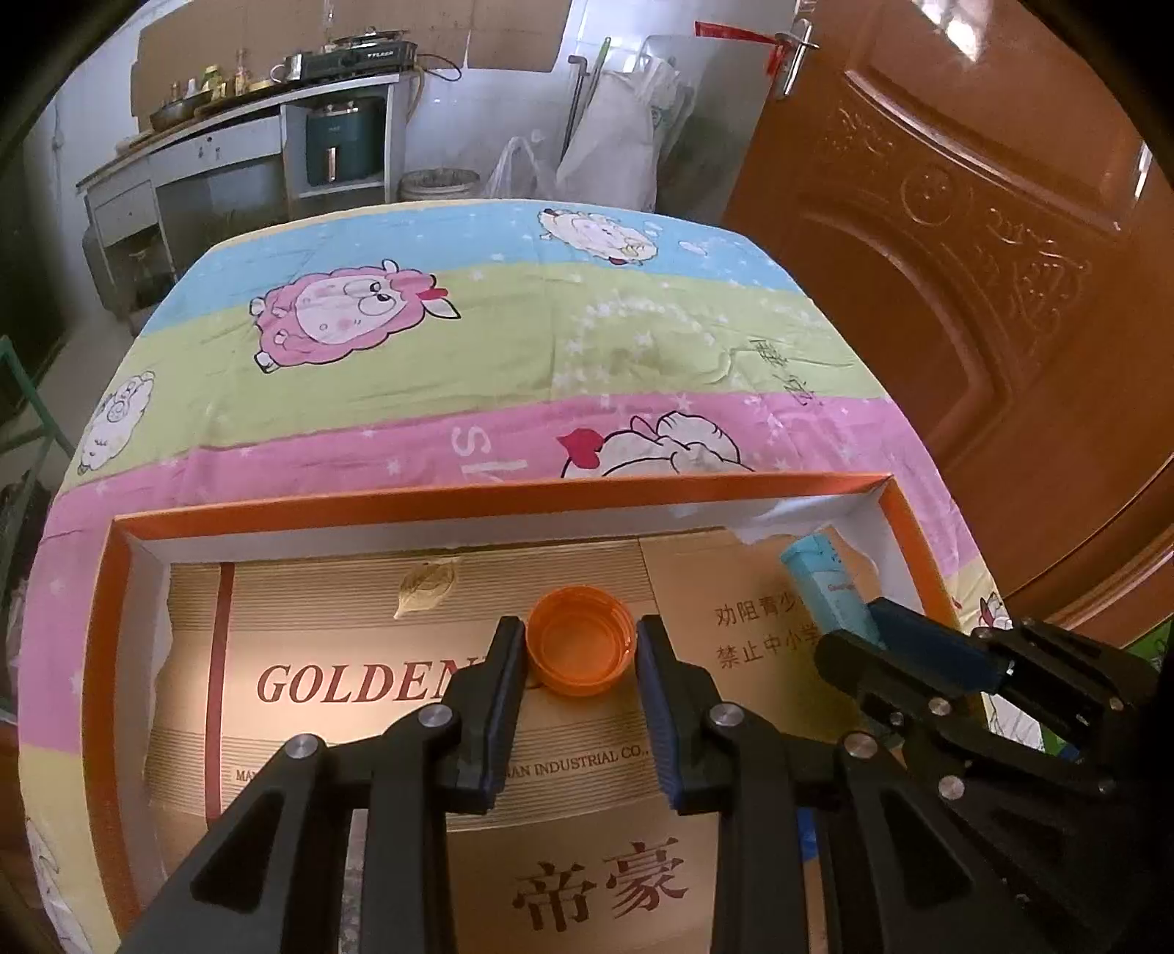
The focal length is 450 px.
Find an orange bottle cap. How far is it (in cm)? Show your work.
Location: (580, 650)
Opposite edges: (580, 585), (580, 698)
Apparent size = 698 - 585 = 113 px
Real size: about 3.2 cm
Distance = focal length * real size / apparent size = 450 * 3.2 / 113 = 12.7 cm
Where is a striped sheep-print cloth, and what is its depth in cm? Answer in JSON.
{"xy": [514, 346], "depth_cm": 20.5}
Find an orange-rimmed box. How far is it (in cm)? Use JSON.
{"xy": [514, 494], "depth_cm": 12.5}
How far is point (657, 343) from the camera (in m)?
0.228
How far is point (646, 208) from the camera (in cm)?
101.6
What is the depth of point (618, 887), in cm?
9.1
